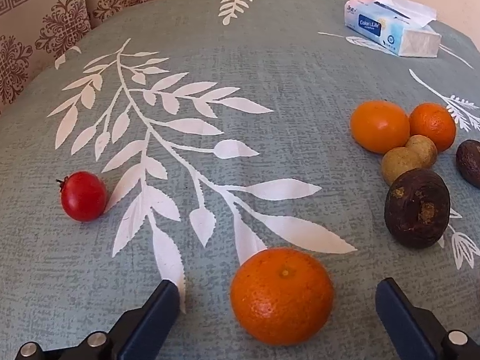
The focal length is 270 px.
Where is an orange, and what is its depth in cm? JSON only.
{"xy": [281, 290], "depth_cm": 9.0}
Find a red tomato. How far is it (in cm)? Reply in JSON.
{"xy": [83, 193], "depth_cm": 12.2}
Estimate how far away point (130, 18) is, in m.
0.334
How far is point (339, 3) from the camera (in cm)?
38.2
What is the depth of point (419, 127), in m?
0.170
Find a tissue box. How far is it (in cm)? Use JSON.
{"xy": [374, 21], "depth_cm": 29.1}
